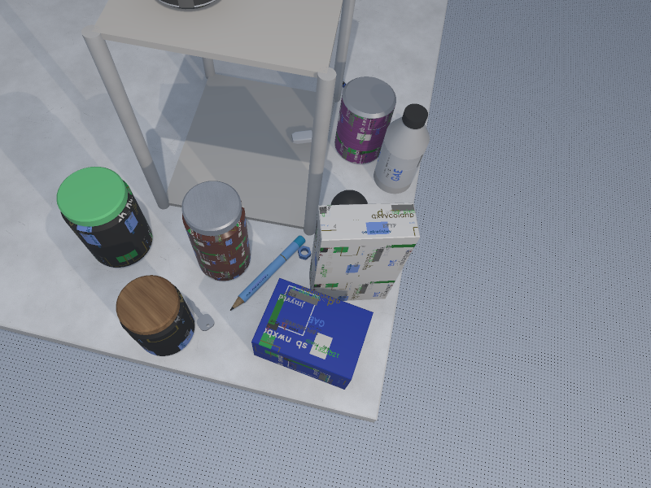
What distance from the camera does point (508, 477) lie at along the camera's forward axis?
3.689 ft

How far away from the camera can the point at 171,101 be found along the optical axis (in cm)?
75.4

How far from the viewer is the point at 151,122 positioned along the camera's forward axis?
73.3cm

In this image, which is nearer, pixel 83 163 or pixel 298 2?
pixel 298 2

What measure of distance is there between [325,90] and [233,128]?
0.342 metres

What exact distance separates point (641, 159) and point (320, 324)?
1525 millimetres

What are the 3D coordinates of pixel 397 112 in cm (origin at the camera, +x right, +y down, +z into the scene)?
(11.7, -21.3, 78.2)

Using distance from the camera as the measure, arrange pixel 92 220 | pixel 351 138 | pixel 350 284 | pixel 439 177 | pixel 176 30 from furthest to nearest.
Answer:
1. pixel 439 177
2. pixel 351 138
3. pixel 350 284
4. pixel 92 220
5. pixel 176 30

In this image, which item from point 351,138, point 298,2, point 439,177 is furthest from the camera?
point 439,177

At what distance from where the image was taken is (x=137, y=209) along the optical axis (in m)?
0.577

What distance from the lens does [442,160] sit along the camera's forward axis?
4.987 feet

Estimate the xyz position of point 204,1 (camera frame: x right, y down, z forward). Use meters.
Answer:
(-0.107, -0.216, 0.429)

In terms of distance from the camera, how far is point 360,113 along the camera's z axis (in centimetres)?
63.4

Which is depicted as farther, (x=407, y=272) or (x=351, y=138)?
(x=407, y=272)

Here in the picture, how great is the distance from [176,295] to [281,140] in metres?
0.317

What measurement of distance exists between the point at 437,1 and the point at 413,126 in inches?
17.97

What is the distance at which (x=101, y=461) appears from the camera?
1.070 meters

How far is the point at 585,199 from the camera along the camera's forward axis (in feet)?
4.917

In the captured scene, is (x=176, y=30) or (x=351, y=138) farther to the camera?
(x=351, y=138)

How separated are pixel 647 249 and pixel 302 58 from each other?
55.96 inches

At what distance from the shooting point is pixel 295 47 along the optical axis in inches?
16.80

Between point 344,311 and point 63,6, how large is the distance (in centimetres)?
72.9

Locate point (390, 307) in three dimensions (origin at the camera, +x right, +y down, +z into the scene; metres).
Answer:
(0.085, 0.084, 0.632)
